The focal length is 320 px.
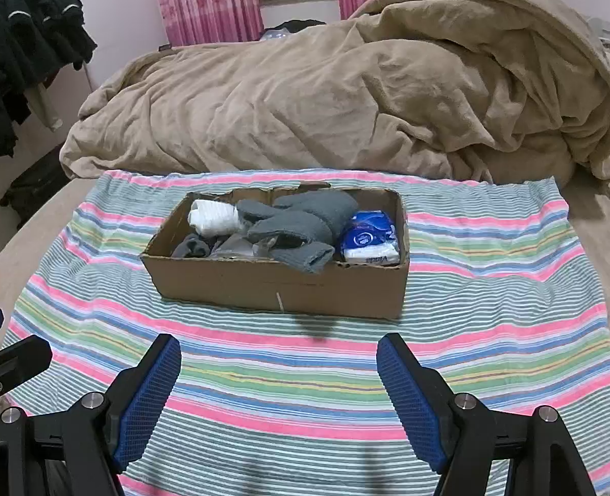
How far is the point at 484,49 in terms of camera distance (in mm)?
345

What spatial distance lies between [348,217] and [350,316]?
0.301 feet

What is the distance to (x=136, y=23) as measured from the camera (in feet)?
6.118

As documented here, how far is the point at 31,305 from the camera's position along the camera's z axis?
30.8cm

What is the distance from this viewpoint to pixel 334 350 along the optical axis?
0.883 ft

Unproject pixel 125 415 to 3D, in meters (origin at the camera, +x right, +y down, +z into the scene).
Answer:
(-0.046, 0.044, 0.064)

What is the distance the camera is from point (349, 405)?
23.0 centimetres

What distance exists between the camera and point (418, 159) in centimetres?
44.0

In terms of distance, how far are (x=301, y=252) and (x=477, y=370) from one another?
18.4 centimetres

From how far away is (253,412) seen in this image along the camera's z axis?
0.748 feet

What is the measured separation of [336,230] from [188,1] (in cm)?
294.0

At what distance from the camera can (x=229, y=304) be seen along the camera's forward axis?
30.5 cm

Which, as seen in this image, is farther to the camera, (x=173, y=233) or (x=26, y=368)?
(x=173, y=233)

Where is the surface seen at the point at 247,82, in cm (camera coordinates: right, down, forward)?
(-10.6, -32.4, 54.9)

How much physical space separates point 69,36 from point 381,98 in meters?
1.724

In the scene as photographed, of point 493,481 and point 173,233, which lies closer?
point 493,481

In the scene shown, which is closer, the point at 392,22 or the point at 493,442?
the point at 493,442

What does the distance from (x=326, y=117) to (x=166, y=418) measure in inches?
16.83

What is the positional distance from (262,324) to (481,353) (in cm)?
20.8

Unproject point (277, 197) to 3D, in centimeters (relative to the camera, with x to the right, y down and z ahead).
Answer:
(-3.0, -5.6, 34.6)

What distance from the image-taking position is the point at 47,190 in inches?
44.07

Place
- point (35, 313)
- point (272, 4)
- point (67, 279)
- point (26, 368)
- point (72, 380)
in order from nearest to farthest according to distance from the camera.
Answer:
point (26, 368)
point (72, 380)
point (35, 313)
point (67, 279)
point (272, 4)

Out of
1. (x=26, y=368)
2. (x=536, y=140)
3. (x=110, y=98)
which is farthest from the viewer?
(x=110, y=98)
